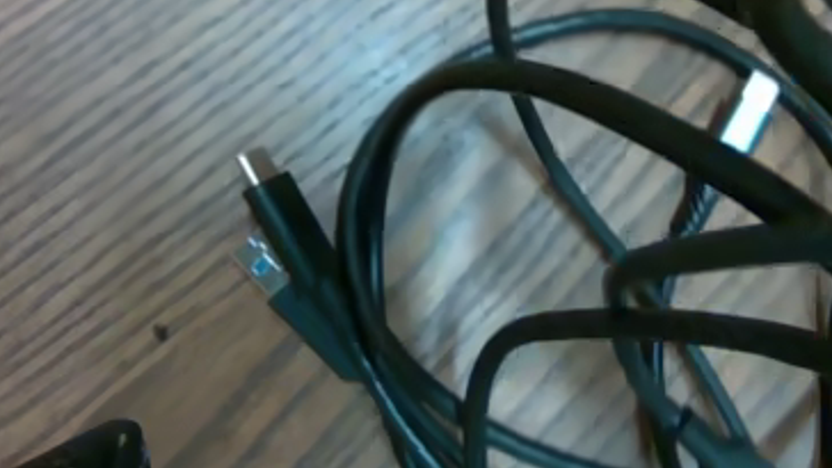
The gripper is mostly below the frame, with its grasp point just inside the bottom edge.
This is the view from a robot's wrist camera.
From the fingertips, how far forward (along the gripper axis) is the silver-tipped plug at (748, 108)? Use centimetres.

Still 11.1 centimetres.

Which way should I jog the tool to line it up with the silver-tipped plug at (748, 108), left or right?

right

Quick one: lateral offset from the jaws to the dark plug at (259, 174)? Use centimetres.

5.7 centimetres left.

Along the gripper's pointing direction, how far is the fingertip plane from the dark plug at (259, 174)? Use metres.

0.081 metres forward.

